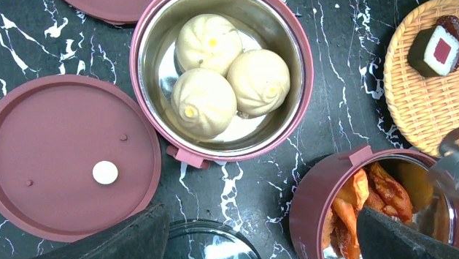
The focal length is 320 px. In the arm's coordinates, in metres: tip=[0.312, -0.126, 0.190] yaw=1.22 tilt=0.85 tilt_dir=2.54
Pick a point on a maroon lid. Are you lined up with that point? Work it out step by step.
Maroon lid: pixel (118, 9)
Going straight down, the gripper lands at: (216, 180)
Error right in the image ≈ -0.087 m
Error up in the image ≈ 0.153 m
Image right, in the arm's axes = (cos(yaw), sin(yaw)) = (cos(1.22), sin(1.22)) = (0.344, 0.939)
Image up, in the arm's axes = (-sin(yaw), cos(yaw)) = (-0.939, 0.344)
Move = error right * image right + error up * image up = -0.087 * (0.344, 0.939) + 0.153 * (-0.939, 0.344) = (-0.174, -0.029) m
New position = tip + move = (0.312, -0.126) + (-0.174, -0.029) = (0.138, -0.155) m
Distance to move = sqrt((-0.174)^2 + (-0.029)^2) = 0.176 m
Lined up (within 0.02 m)? 0.176 >= 0.02, so no
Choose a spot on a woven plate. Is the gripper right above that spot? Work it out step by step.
Woven plate: pixel (436, 104)
Going straight down, the gripper lands at: (216, 180)
Error right in the image ≈ 0.252 m
Error up in the image ≈ 0.085 m
Image right, in the arm's axes = (cos(yaw), sin(yaw)) = (cos(1.22), sin(1.22)) = (0.344, 0.939)
Image up, in the arm's axes = (-sin(yaw), cos(yaw)) = (-0.939, 0.344)
Move = error right * image right + error up * image up = 0.252 * (0.344, 0.939) + 0.085 * (-0.939, 0.344) = (0.007, 0.266) m
New position = tip + move = (0.312, -0.126) + (0.007, 0.266) = (0.319, 0.140) m
Distance to move = sqrt(0.007^2 + 0.266^2) = 0.266 m
Lined up (within 0.02 m)? 0.266 >= 0.02, so no
